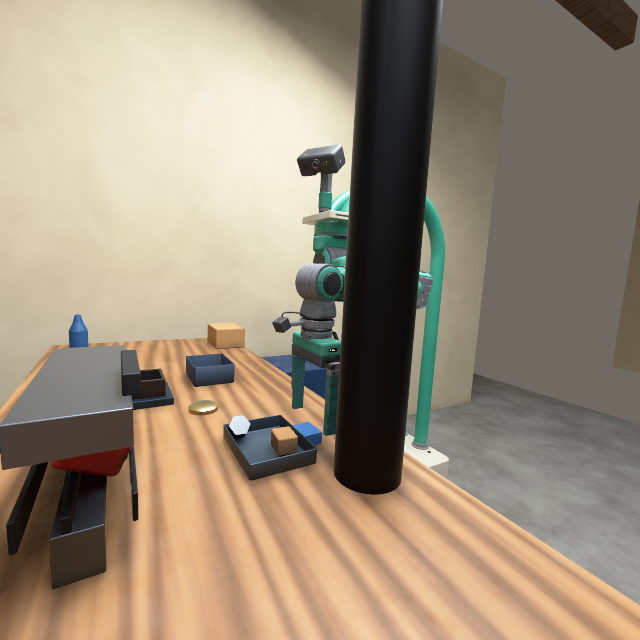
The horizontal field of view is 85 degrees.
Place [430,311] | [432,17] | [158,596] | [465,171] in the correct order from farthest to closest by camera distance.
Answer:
1. [465,171]
2. [430,311]
3. [432,17]
4. [158,596]

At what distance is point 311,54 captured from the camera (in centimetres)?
215.4

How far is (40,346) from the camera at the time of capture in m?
1.681

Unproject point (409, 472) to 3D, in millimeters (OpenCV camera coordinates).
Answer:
(162, 276, 627)

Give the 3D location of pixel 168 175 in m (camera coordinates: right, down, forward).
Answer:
(-0.811, -0.774, 1.853)

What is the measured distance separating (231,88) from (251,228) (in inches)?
30.21

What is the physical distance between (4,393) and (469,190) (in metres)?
3.469

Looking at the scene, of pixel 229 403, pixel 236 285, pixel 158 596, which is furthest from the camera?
pixel 236 285

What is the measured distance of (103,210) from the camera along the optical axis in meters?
1.731

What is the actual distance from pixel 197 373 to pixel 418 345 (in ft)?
7.604

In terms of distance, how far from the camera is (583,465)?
2.347 metres

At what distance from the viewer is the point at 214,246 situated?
202.3cm

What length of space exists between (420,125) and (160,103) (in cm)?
182.4

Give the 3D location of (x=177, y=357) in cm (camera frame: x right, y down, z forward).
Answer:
(-55.2, 14.5, 134.0)

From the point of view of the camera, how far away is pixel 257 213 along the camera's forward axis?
2124 millimetres

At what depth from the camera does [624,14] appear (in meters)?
2.137

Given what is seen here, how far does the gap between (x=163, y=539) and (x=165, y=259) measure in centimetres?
171.0

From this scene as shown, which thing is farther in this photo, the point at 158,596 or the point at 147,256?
the point at 147,256

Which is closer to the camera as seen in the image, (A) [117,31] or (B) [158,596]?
(B) [158,596]

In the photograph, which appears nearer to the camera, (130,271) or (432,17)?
(432,17)

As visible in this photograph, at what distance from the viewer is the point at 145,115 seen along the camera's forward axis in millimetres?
1764

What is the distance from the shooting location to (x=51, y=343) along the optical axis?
1.701m

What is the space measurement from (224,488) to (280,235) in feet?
6.081
